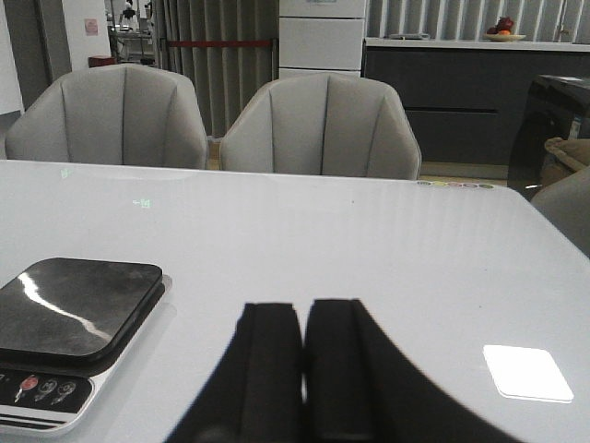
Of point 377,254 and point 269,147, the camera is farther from point 269,147.
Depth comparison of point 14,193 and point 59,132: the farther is point 59,132.
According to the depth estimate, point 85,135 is 1.196 meters from the camera.
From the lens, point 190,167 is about 1.114 meters away.
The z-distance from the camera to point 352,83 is 1.161 meters.
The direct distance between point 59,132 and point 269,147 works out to 0.537 meters.
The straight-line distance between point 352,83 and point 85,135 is 0.708 meters.
